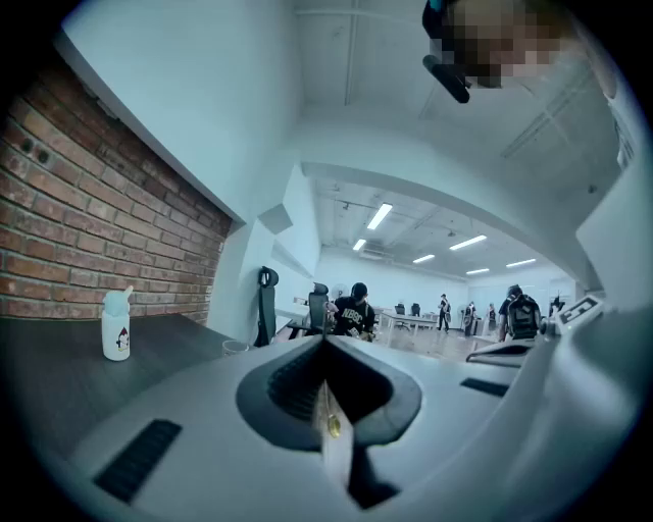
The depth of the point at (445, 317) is 4.29 m.
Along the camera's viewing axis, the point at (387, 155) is 1.19 m out.
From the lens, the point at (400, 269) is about 4.67 m away.
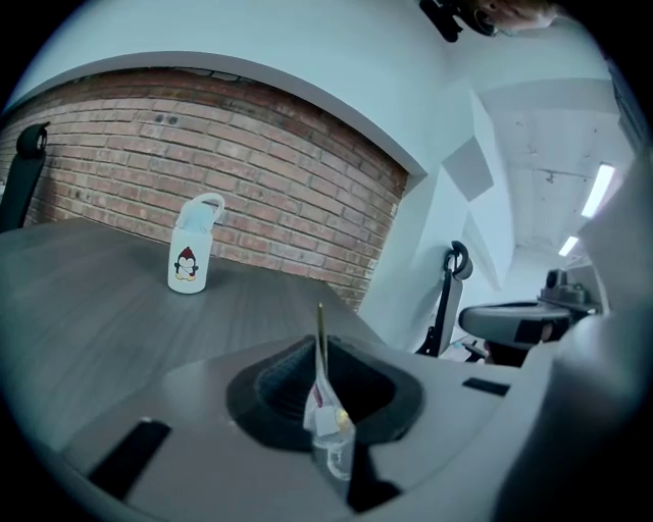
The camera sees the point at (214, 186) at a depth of 0.43 m.
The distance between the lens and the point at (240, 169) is 0.45 m.
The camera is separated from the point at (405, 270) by 0.63 m.
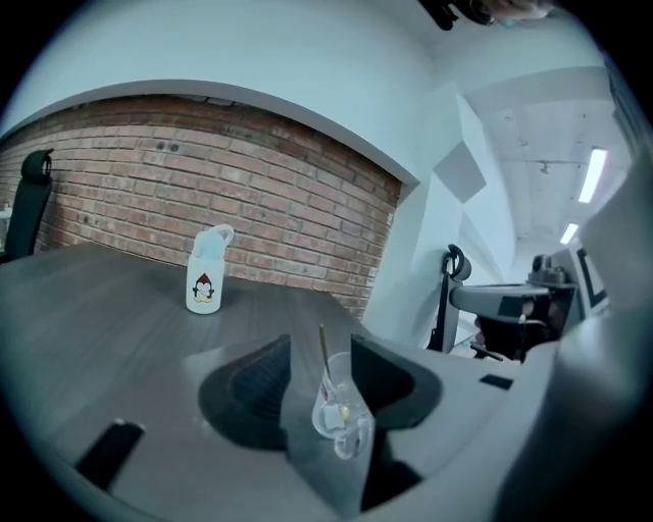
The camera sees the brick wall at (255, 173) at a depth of 0.50 m.
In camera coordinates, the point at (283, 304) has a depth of 0.48 m.
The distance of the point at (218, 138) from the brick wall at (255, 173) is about 0.21 m.
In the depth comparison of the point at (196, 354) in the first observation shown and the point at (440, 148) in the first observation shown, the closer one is the point at (196, 354) in the first observation shown.
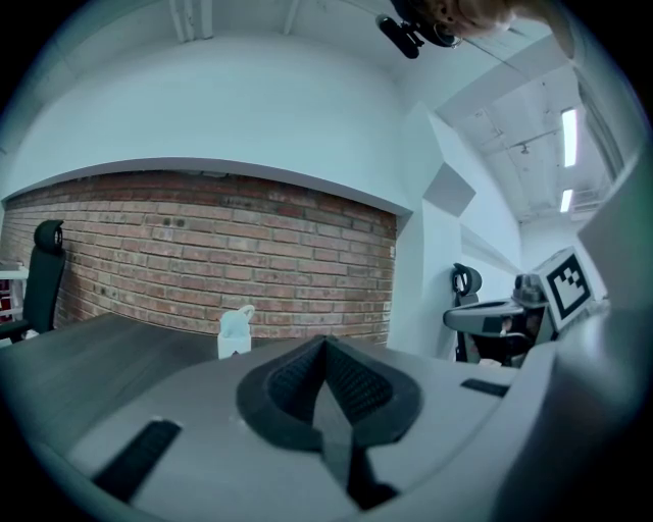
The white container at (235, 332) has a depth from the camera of 0.31 m.
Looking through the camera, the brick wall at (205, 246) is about 0.52 m away.
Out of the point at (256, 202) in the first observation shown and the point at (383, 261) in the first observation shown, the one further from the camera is the point at (383, 261) in the first observation shown.
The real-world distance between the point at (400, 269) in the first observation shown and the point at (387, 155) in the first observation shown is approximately 4.12 m.
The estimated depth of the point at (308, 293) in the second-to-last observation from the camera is 0.63 m.
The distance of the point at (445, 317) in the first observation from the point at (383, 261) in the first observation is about 2.97 m.
